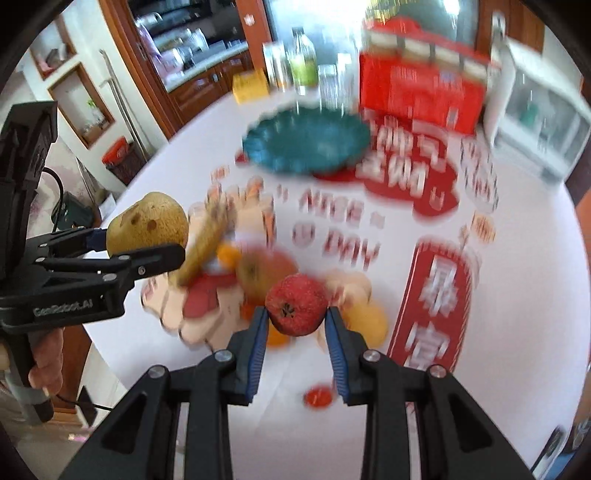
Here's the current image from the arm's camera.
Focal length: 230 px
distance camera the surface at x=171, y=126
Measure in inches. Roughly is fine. Approx. 41 in.
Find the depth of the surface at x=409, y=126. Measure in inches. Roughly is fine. Approx. 16 in.
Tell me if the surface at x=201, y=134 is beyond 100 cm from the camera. No.
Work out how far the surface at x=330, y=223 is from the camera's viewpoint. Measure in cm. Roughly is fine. Approx. 31 cm.
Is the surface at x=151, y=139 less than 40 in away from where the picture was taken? No.
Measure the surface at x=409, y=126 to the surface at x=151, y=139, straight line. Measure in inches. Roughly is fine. Approx. 63 in.
